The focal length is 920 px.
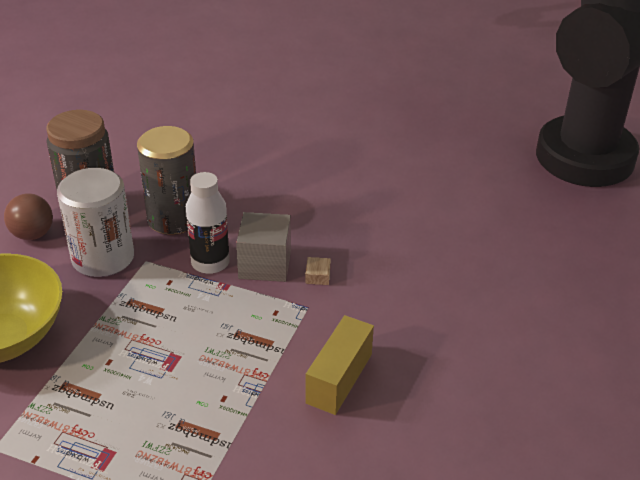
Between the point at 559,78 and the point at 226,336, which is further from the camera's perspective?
the point at 559,78

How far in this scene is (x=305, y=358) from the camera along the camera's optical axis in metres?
0.983

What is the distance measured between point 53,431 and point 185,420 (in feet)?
0.423

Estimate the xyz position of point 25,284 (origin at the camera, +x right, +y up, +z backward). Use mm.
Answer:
(-330, -50, -1029)

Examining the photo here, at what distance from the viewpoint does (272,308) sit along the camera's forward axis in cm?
104.0

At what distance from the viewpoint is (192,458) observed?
881mm

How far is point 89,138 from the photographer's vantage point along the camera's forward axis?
106.7 centimetres

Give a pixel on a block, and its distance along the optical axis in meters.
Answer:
(318, 271), 1.064 meters

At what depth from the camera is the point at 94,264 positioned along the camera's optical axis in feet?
3.471

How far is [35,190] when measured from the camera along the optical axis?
120.3 cm

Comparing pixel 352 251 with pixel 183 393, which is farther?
pixel 352 251

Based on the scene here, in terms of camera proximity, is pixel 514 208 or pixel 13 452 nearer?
pixel 13 452

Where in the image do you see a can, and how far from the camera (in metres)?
(96, 221), 1.019 metres

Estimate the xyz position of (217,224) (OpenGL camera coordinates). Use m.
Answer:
(-0.116, 0.018, -1.042)

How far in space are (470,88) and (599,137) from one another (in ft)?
0.890

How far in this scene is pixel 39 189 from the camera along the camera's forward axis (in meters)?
1.205

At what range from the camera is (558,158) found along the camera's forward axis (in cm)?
122.3

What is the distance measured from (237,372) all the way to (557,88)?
74.6cm

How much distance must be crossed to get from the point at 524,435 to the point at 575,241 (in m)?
0.322
